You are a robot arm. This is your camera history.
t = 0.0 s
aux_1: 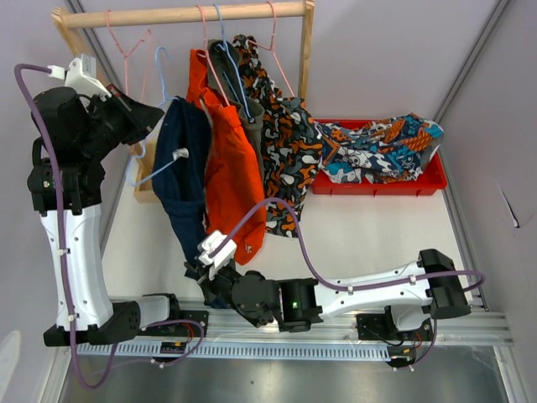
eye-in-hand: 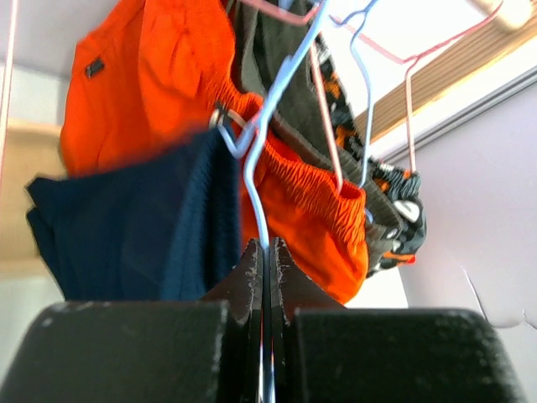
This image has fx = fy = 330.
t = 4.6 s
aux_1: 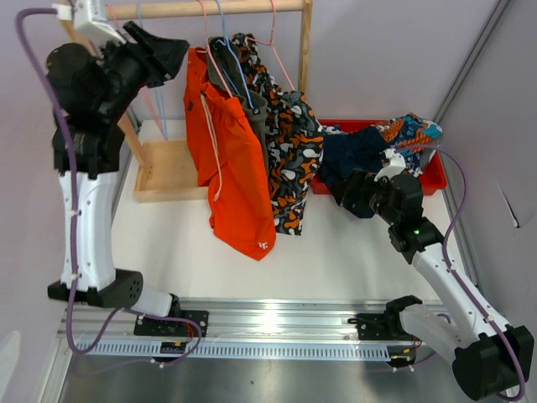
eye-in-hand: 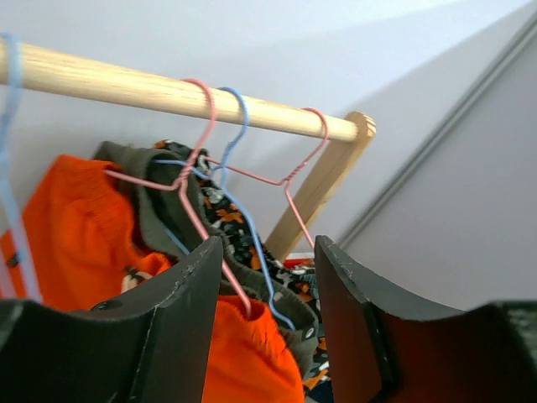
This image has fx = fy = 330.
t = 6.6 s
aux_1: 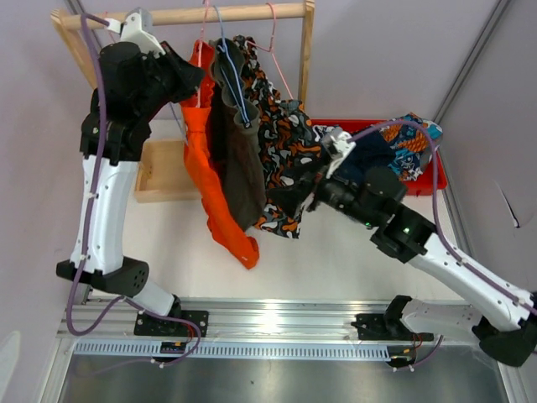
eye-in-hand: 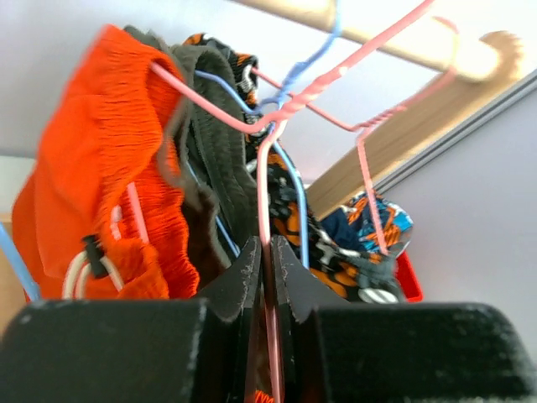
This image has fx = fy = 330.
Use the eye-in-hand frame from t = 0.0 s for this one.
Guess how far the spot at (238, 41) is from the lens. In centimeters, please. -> 34.4 cm
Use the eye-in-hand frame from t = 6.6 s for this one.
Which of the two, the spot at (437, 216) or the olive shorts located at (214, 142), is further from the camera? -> the spot at (437, 216)
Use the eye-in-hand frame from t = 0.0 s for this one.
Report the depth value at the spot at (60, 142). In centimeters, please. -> 55.0 cm
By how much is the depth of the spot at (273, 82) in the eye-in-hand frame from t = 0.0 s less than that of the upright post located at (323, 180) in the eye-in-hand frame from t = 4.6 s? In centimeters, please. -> 7.7 cm
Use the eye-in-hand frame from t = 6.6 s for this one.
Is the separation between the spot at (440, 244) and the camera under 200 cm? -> yes
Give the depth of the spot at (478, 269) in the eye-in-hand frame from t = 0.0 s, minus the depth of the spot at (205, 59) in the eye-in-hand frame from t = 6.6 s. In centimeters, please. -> 55.4 cm
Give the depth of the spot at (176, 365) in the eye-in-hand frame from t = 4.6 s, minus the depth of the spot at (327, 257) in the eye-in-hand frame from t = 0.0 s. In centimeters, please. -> -21.2 cm
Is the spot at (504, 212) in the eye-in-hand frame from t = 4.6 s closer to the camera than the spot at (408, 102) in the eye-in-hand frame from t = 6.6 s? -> no
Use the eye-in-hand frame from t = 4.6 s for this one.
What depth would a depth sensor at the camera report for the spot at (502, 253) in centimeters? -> 78.1 cm
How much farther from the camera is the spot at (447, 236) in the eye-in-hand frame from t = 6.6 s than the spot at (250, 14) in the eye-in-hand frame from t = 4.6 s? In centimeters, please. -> 37.8 cm
